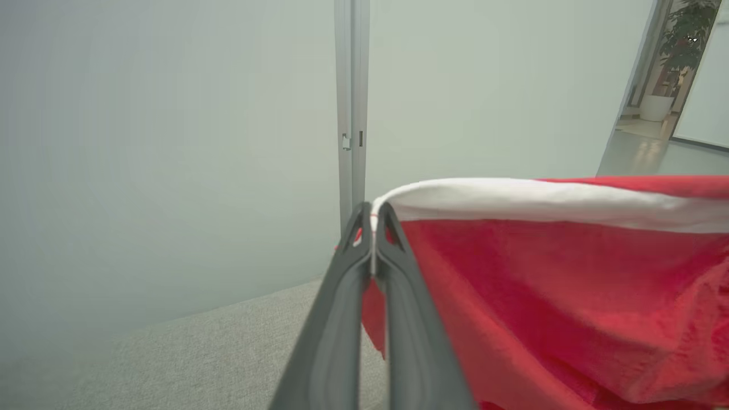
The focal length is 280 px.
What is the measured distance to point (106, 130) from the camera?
0.419 m

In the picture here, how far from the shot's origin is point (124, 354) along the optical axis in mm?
265

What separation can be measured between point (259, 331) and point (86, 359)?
0.566ft

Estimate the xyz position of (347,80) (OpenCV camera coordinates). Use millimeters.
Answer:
(-35, -225, 543)

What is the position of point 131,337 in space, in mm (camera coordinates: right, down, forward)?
(-250, 154, 284)

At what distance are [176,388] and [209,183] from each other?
14.16 inches

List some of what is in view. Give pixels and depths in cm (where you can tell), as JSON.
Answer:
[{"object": "garment", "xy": [569, 285]}, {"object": "grey post", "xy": [352, 102], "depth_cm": 57.6}]

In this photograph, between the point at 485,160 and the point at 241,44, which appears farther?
the point at 485,160

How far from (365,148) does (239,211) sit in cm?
29.8

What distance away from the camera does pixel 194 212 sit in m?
0.520

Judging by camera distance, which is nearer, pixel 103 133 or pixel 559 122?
pixel 103 133

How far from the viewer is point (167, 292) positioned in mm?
555

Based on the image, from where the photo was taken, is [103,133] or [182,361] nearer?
[182,361]

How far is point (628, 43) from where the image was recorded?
32.53 inches

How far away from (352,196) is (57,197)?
52.5cm

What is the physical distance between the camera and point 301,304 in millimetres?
336

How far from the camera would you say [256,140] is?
20.35 inches

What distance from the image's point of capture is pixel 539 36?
69.1 cm
